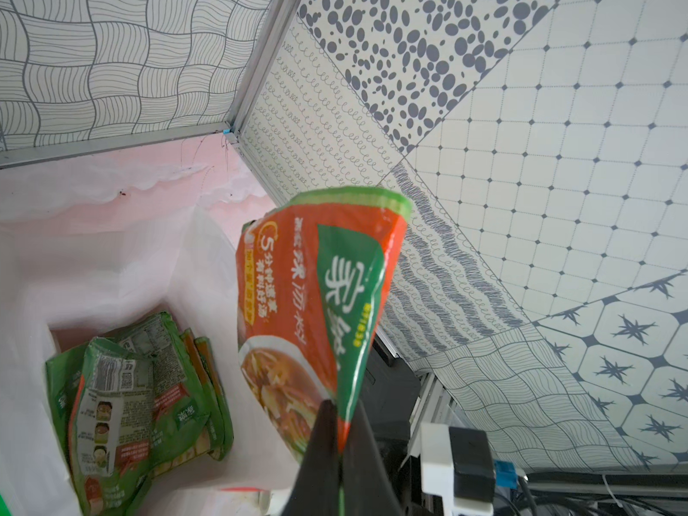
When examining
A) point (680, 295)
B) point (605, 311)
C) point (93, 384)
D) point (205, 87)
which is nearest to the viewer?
point (93, 384)

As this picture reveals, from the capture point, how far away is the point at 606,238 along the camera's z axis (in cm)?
40.9

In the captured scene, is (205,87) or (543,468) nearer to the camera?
(205,87)

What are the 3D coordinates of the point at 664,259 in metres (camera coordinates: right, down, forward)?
(0.420, 0.002, 0.385)

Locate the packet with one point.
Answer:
(316, 313)

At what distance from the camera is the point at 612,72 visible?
1.117ft

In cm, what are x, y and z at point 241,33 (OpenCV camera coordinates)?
(-18.7, -38.3, 51.4)

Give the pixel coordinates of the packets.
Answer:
(137,393)

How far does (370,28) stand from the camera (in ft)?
1.52

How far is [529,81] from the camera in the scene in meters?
0.38

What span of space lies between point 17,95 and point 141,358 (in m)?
0.35

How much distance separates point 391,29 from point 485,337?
1.774 ft

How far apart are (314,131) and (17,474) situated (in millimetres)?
586

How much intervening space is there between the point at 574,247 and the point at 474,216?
14.4 centimetres

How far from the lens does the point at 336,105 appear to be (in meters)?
0.55

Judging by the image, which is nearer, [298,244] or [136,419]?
[298,244]

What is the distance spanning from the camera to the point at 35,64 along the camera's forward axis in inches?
13.42

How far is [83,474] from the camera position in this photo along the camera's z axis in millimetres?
226

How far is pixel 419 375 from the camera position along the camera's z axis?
0.72 m
